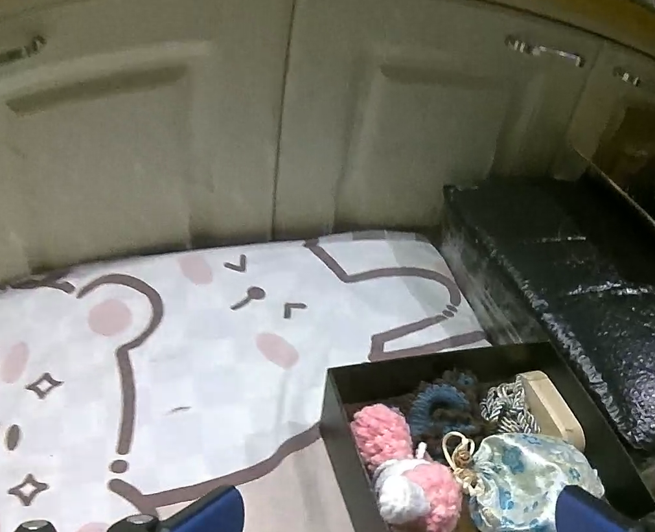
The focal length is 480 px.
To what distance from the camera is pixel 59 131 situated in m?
0.357

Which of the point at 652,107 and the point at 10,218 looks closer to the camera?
the point at 10,218

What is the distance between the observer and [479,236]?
0.434 m

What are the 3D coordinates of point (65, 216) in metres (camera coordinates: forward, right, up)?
(0.398, -0.243, 0.056)

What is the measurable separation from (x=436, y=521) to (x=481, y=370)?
0.463 feet

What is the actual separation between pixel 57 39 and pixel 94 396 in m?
0.288

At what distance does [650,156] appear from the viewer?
1.850 ft

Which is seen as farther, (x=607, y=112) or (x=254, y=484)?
(x=607, y=112)

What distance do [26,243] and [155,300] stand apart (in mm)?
141

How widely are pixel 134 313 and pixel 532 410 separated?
35.0 centimetres

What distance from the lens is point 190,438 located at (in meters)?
0.313

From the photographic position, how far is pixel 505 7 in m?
0.395

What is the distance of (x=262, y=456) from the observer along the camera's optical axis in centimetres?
30.7

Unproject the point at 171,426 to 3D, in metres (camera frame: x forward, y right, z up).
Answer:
(0.321, -0.116, -0.110)

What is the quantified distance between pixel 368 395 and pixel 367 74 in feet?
0.939

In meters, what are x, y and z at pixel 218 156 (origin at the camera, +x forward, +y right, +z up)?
(0.452, -0.107, 0.108)

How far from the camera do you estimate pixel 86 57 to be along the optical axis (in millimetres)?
340

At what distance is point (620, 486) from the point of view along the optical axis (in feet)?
0.874

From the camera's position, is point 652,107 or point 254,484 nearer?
point 254,484

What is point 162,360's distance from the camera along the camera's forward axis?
369 millimetres

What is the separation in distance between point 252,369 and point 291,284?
0.107 m
